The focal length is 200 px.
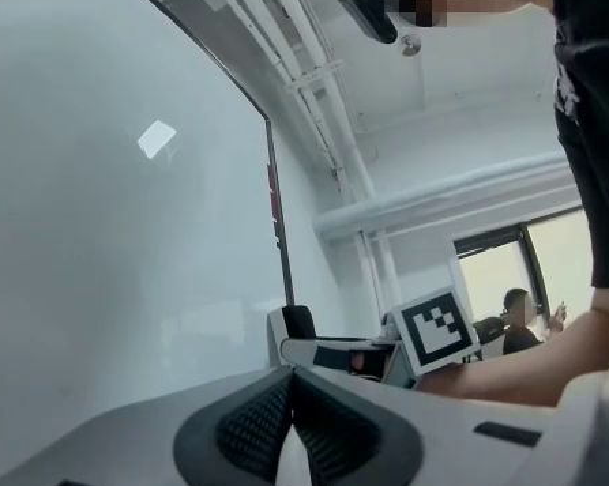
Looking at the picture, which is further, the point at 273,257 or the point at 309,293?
the point at 309,293

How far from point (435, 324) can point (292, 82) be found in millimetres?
1628

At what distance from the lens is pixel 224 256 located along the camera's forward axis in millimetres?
203

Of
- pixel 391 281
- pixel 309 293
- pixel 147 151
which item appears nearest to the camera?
pixel 147 151

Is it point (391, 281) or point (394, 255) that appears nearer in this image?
point (391, 281)

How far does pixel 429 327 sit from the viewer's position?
0.155m

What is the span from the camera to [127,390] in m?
0.079

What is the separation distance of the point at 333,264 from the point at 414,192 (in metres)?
0.978

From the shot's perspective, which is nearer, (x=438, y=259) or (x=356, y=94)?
(x=438, y=259)

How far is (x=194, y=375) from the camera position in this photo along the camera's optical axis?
0.412 ft

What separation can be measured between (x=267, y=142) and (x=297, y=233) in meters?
0.961

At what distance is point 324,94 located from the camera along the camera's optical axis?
1.682 meters

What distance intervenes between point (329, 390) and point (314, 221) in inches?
66.87

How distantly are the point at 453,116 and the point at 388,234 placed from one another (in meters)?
1.660

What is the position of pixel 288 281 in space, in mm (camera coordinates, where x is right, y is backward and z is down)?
(-25, -312, 59)

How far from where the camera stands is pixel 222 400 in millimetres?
64

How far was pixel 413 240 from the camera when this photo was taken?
185.5 cm

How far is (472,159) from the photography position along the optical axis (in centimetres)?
172.4

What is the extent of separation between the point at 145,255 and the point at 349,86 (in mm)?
2489

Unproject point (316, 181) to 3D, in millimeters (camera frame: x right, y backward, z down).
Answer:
(144, -2356, -712)

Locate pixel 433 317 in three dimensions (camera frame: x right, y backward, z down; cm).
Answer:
(11.5, -15.9, 6.4)

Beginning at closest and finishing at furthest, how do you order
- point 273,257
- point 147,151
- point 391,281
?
point 147,151 → point 273,257 → point 391,281

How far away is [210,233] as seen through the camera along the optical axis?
0.195 m
